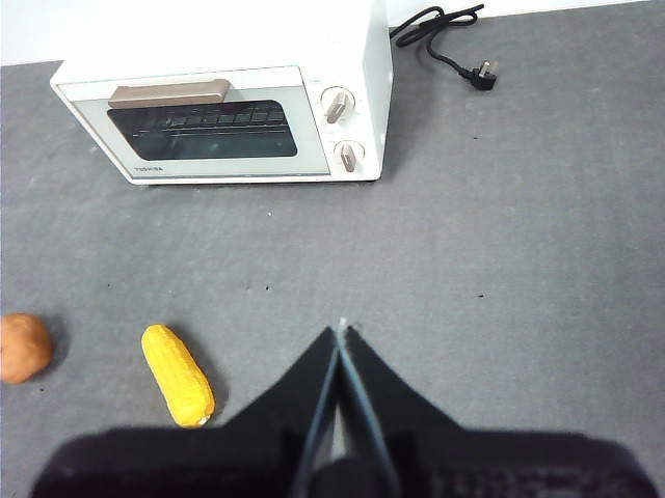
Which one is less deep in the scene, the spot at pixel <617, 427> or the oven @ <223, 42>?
The nearer one is the spot at pixel <617, 427>.

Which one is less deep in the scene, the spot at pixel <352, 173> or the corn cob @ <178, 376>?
The nearer one is the corn cob @ <178, 376>.

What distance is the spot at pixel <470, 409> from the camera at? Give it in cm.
Estimated at 44.8 centimeters.

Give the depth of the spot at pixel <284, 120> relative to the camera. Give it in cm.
53.6 centimeters.

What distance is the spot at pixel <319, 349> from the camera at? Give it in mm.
It's 112 millimeters away.

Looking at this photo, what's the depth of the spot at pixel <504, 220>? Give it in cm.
The spot at pixel <504, 220> sits about 56.0 centimeters away.

